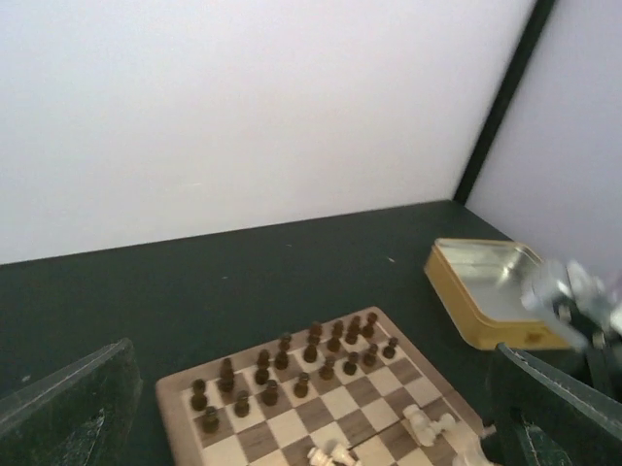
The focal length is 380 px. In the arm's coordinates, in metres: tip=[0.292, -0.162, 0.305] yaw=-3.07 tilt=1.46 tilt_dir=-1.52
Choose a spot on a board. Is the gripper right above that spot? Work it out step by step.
Board: pixel (186, 389)
Spot straight below the gripper: below the image
Gap right in the image ≈ -0.082 m
Gap up in the image ≈ 0.170 m
Image right, in the arm's axes = (cos(yaw), sin(yaw)) = (cos(-3.07), sin(-3.07)) = (-0.997, -0.072)
Image up, in the arm's axes = (-sin(yaw), cos(yaw)) = (0.072, -0.997)
Move = gap right × image right + gap up × image up = -0.082 × (-0.997, -0.072) + 0.170 × (0.072, -0.997) = (0.094, -0.164) m
Target = tip + move = (0.292, -0.162) + (0.094, -0.164) = (0.386, -0.326) m
Length of the move = √(0.094² + (-0.164)²) = 0.189 m
Lined up (within 0.02 m)? 0.189 ≥ 0.02, so no
